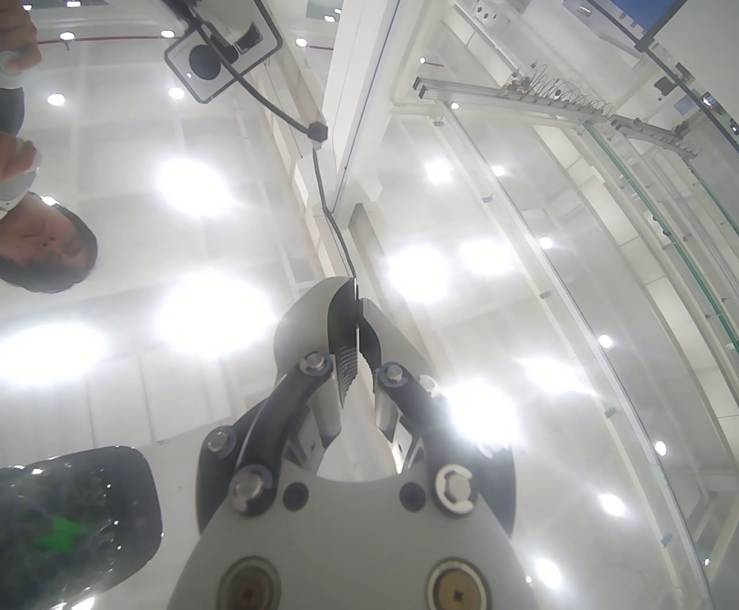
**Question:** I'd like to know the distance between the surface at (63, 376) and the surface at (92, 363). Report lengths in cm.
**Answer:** Best guess: 35.3 cm.

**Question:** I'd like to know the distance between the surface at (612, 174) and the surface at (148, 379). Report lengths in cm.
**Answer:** Best guess: 823.1 cm.

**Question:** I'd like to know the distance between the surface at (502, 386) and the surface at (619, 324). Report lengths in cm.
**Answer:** Best guess: 192.1 cm.

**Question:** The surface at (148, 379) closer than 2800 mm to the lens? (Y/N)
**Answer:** N

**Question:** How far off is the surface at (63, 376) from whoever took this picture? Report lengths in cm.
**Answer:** Maybe 337.8 cm.

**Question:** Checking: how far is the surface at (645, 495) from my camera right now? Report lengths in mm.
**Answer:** Roughly 3042 mm from the viewpoint.

